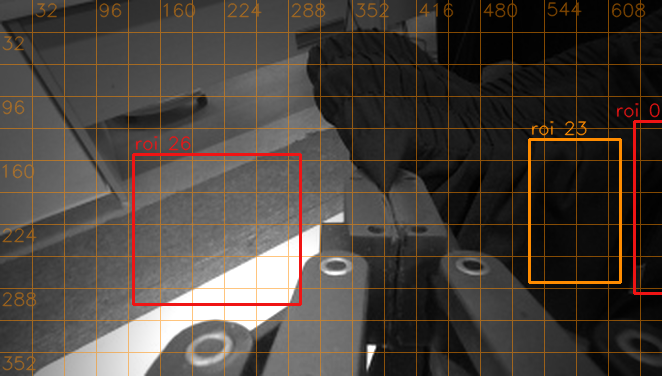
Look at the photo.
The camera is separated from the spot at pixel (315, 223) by 1.3 m.
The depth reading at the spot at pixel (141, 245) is 1.3 m.
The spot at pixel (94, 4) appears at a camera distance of 1.1 m.
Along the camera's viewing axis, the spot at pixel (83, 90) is 1.2 m out.
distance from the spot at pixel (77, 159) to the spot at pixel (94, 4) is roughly 0.5 m
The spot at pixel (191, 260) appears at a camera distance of 1.2 m.
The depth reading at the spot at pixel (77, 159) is 1.3 m.
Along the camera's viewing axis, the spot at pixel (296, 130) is 1.7 m out.
